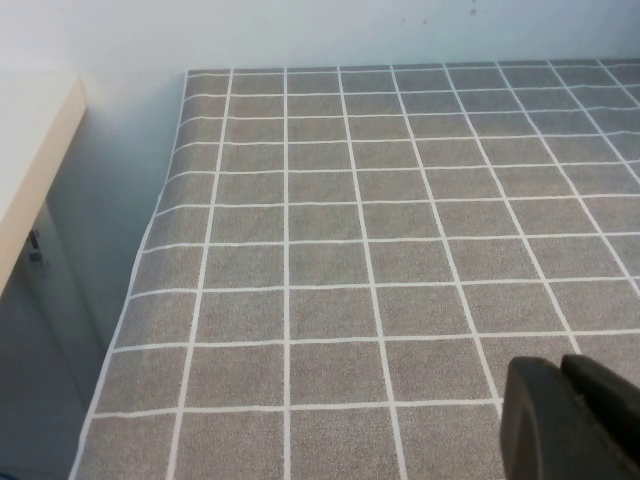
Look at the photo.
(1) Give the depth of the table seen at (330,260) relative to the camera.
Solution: 390 millimetres
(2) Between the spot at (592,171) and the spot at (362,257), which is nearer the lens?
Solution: the spot at (362,257)
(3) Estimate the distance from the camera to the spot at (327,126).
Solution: 525 millimetres
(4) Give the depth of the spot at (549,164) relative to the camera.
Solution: 461 millimetres
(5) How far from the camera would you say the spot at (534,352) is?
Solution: 323 millimetres
